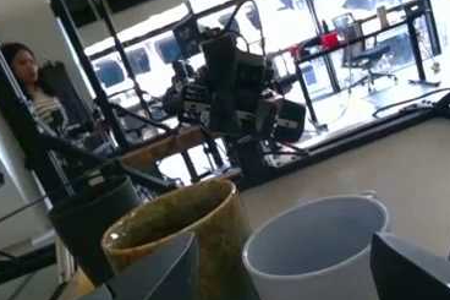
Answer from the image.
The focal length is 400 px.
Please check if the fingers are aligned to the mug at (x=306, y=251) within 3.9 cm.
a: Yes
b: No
b
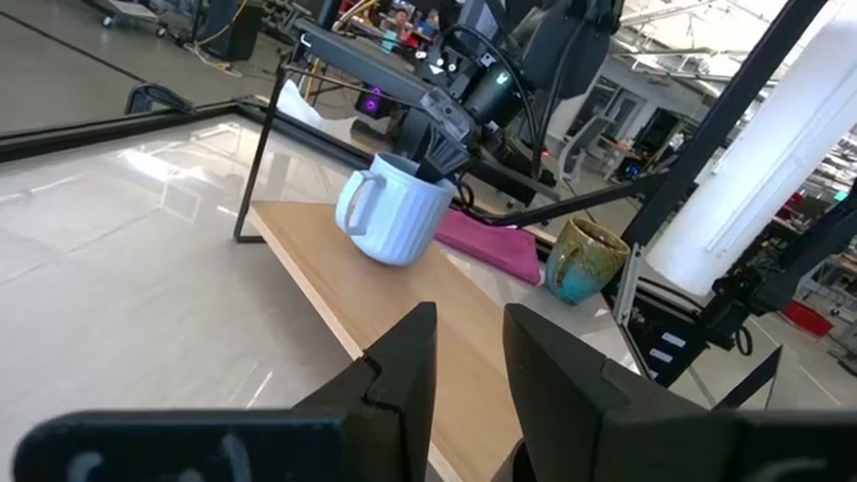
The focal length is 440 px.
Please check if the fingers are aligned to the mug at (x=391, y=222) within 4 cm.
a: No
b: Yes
a
